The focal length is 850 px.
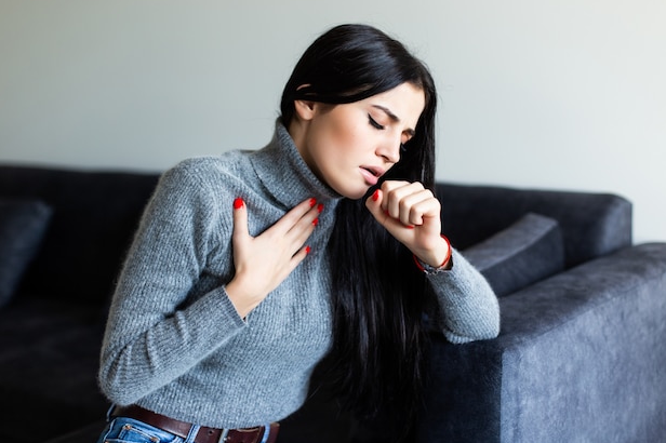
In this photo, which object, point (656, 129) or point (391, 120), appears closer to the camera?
point (391, 120)

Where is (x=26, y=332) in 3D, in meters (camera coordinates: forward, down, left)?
(2.42, 0.31, 0.87)

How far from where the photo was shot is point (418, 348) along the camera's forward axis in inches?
56.3

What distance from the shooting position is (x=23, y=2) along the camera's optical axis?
320 cm

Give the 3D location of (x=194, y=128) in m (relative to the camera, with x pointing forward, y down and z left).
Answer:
(2.82, -0.31, 0.46)

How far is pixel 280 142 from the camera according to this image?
1373mm

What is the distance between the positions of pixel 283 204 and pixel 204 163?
0.16 metres

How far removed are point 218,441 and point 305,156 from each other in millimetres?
476

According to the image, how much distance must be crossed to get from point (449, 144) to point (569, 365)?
1010mm

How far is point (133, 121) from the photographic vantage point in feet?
9.74

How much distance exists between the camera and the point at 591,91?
2095 millimetres

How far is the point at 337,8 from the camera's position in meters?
2.42

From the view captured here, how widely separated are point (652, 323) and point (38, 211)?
189 cm

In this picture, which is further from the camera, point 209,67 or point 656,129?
point 209,67

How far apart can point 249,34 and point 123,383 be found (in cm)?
162

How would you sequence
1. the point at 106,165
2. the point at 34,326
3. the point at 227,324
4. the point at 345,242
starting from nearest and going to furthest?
the point at 227,324 < the point at 345,242 < the point at 34,326 < the point at 106,165

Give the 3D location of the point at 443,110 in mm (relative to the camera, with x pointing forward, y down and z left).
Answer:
(2295, -298, -298)

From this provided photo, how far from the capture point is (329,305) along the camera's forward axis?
56.9 inches

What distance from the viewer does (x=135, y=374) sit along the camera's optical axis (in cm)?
121

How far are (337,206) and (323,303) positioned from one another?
172 mm

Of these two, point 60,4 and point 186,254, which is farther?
point 60,4

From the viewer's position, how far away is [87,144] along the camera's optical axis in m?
3.12

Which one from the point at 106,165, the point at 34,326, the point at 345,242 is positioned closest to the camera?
the point at 345,242
